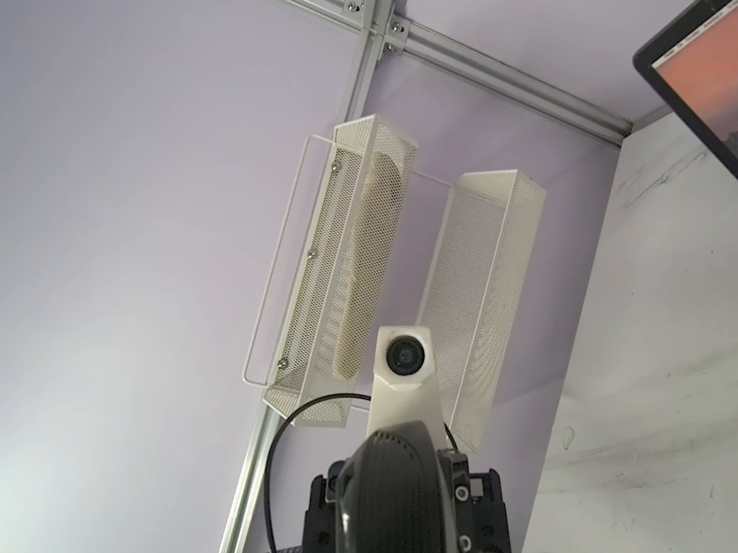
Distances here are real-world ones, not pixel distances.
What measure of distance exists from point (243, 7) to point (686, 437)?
707mm

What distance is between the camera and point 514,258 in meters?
0.54

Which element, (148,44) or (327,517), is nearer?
(327,517)

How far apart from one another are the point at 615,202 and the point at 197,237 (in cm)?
57.6

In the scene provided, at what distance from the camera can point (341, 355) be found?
524 millimetres

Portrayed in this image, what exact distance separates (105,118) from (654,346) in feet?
2.32

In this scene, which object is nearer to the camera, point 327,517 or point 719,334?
point 327,517

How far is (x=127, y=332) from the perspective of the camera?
647 mm

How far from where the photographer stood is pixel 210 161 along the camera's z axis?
0.66 meters

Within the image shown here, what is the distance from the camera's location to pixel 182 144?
65.8 cm

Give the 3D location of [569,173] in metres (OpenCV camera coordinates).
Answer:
(0.317, -0.149, 0.707)

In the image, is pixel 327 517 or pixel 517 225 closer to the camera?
pixel 327 517

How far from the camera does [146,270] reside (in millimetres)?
651

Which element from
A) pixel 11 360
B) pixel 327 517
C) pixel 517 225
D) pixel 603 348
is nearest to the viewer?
pixel 327 517

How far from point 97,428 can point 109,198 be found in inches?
10.72

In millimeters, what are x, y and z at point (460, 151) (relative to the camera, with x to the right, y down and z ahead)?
(141, -171, 697)

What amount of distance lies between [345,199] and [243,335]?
0.714ft

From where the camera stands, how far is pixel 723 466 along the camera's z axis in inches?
13.72

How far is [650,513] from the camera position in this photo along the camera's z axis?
410 millimetres

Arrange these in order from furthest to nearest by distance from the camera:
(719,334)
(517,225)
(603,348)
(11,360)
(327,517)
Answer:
(11,360) → (603,348) → (517,225) → (719,334) → (327,517)

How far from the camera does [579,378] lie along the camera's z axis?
0.60 metres

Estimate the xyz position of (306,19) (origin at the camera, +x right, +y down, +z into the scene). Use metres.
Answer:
(-0.075, -0.317, 0.673)

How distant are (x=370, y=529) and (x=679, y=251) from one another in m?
0.51
